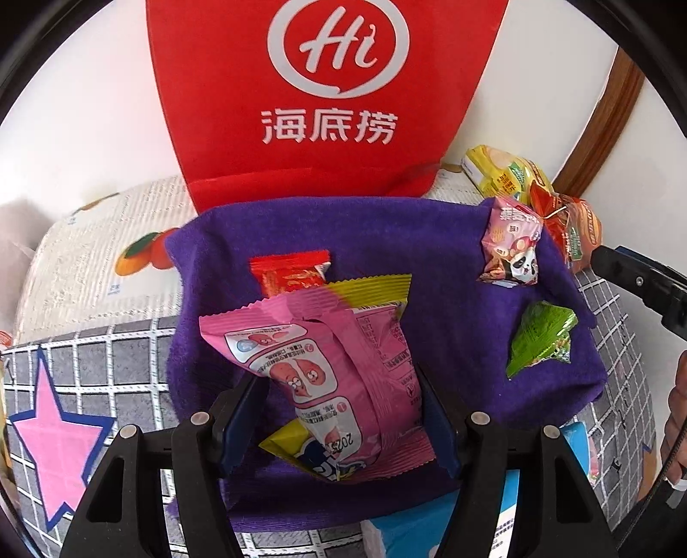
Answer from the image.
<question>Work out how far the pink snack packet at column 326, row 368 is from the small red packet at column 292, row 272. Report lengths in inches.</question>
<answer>3.6 in</answer>
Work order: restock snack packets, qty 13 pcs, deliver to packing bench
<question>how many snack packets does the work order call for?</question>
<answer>The work order calls for 13 pcs.</answer>
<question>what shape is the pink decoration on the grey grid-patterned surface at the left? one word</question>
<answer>Star</answer>
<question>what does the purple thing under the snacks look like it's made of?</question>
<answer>It looks like soft, fuzzy fabric.</answer>
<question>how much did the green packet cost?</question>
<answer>Can't tell the price of the green packet from a photo.</answer>
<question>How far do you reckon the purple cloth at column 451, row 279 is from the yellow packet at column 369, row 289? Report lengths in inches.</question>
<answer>4.4 in</answer>
